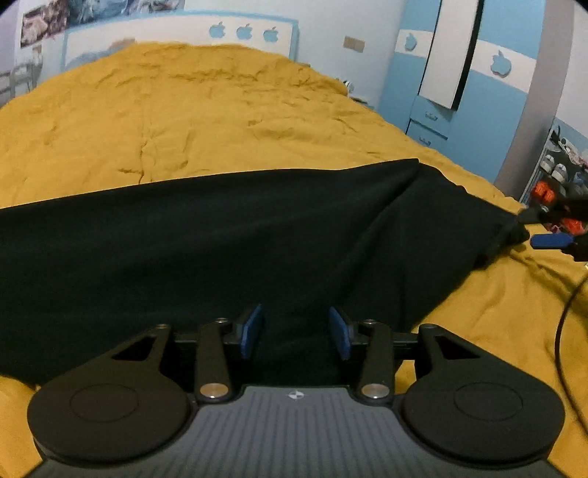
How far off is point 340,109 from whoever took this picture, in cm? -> Maybe 80.5cm.
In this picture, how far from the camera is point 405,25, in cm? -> 158.8cm, roughly.
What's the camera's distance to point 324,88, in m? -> About 1.173m.
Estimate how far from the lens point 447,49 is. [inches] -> I'd estimate 51.3in.
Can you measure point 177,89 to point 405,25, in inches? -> Looks like 78.7in.
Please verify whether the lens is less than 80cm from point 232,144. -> yes
